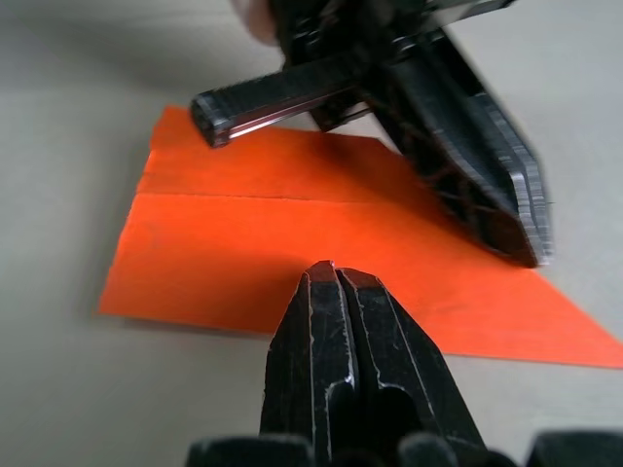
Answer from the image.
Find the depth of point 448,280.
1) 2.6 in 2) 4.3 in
2
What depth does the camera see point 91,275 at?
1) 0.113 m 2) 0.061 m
1
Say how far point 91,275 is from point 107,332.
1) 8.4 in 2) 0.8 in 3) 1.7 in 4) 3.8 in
2
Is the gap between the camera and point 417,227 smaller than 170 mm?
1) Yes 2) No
1
